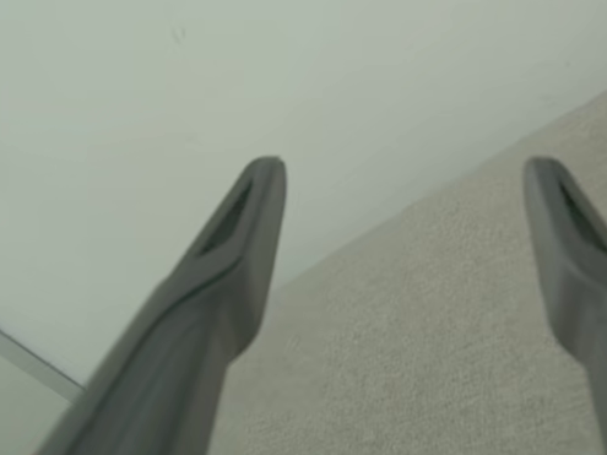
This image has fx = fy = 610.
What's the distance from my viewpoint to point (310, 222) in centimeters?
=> 78.5 centimetres.
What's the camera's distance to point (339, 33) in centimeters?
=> 61.2 centimetres.
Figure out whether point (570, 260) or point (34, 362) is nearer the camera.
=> Point (570, 260).
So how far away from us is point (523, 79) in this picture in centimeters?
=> 58.0 centimetres.
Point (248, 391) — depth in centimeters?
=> 49.8 centimetres.
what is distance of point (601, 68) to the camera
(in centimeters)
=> 54.8 centimetres.
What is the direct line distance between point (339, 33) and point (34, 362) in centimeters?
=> 86.4 centimetres.
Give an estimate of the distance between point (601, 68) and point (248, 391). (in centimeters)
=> 44.3 centimetres.
